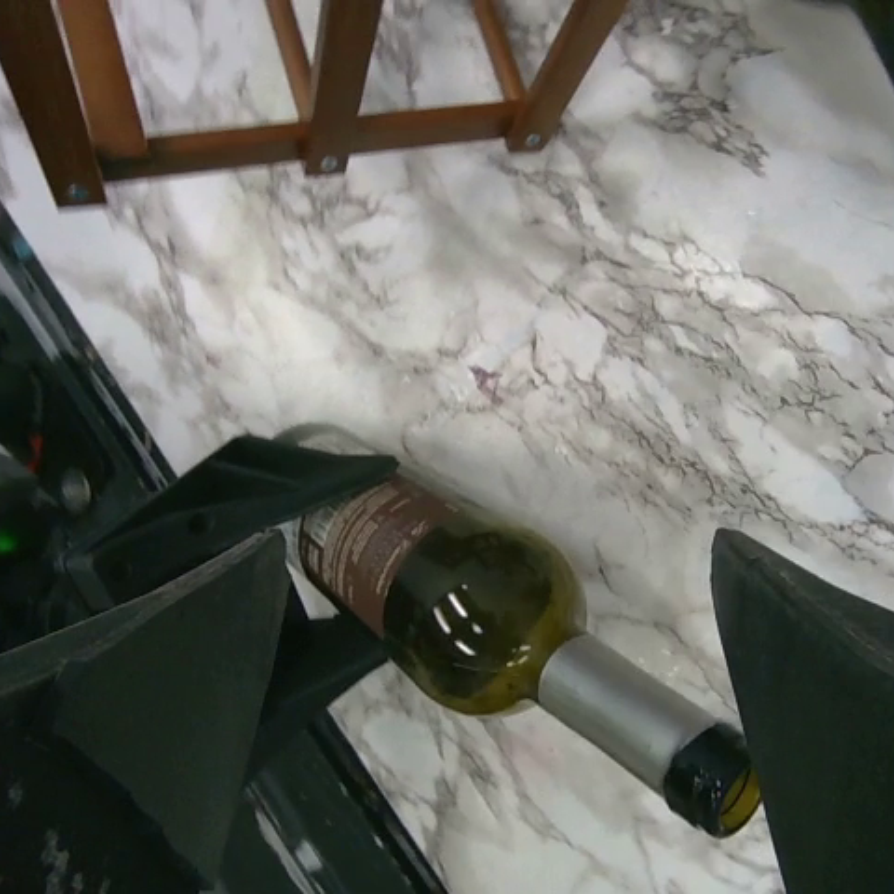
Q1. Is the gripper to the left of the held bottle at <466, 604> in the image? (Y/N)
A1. N

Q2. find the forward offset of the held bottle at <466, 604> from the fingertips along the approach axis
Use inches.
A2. 1.5 in

